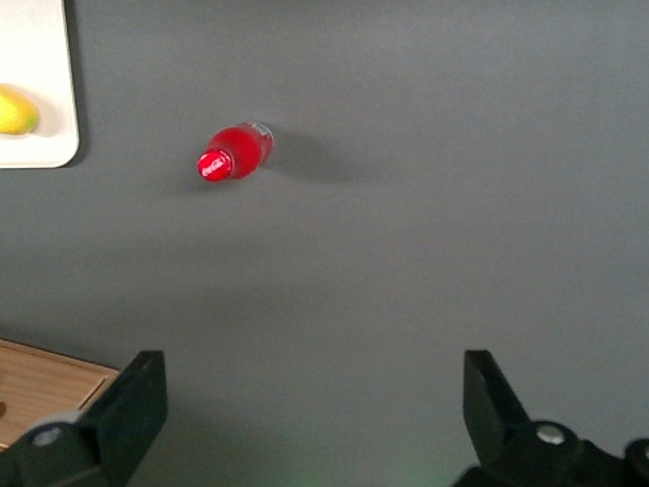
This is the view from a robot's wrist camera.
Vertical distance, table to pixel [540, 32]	0 cm
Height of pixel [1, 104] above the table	4 cm
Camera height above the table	61 cm
